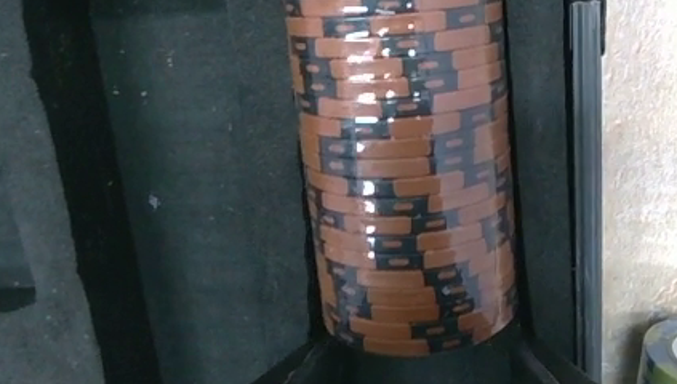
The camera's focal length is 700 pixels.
Tell which is farther away: pixel (x=23, y=76) or pixel (x=616, y=338).
pixel (x=616, y=338)
Estimate the true distance between pixel (x=565, y=72) and pixel (x=205, y=34).
79 mm
is pixel (x=676, y=367) further away than 220 mm from cam
(Y/N)
N
So is pixel (x=205, y=34) further from the camera than 90 mm, would you say? (Y/N)
Y
Depth of pixel (x=276, y=218) minus depth of pixel (x=565, y=72)?
25 mm
